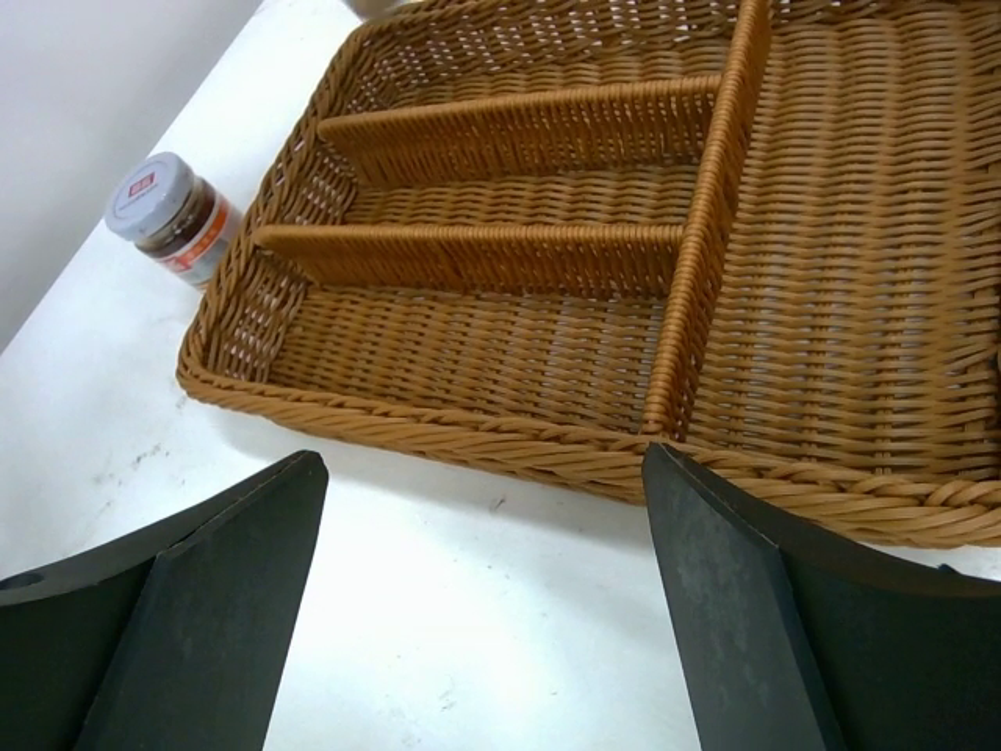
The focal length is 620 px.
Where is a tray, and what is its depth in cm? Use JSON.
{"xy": [842, 368], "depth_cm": 24.3}
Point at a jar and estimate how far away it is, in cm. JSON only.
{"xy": [165, 210], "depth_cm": 36.6}
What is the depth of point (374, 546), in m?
0.306
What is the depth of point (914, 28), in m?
0.300
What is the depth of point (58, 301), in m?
0.562
